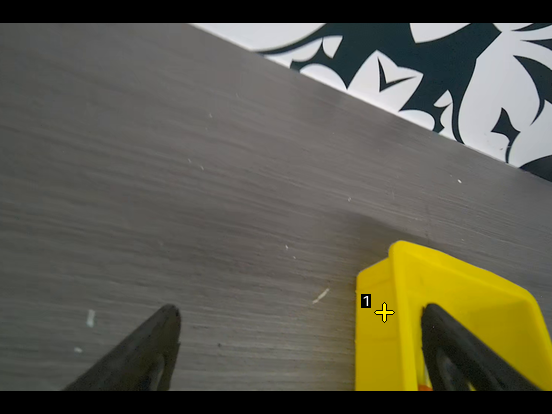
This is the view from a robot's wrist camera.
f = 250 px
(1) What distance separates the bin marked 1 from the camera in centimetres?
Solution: 21.2 centimeters
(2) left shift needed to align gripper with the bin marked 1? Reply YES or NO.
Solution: NO
